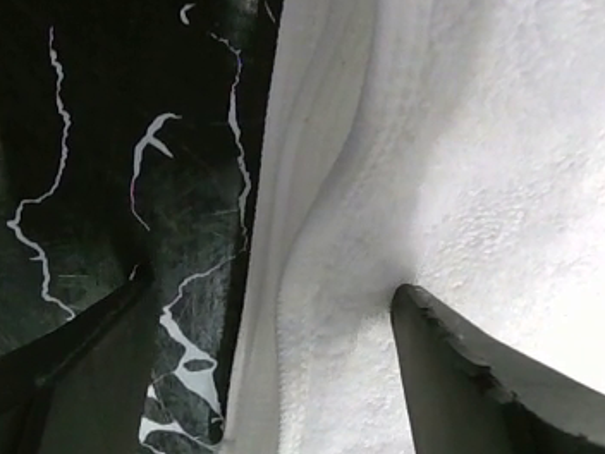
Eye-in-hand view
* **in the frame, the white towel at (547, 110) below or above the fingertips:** Above.
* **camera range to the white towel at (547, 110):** 12.4 cm.
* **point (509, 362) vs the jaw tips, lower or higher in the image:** Lower.
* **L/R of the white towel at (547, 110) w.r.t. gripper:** Right.
